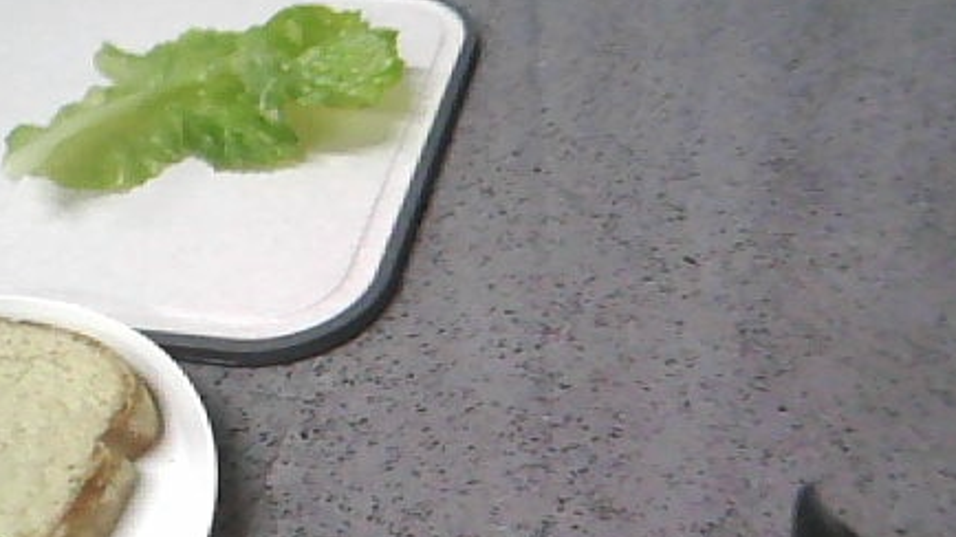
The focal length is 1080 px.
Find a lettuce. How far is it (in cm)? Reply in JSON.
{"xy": [210, 95], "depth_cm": 43.2}
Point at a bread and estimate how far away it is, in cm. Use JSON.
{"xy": [3, 428], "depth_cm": 30.6}
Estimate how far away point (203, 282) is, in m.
0.379
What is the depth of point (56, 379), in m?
0.320
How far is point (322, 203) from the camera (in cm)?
41.1
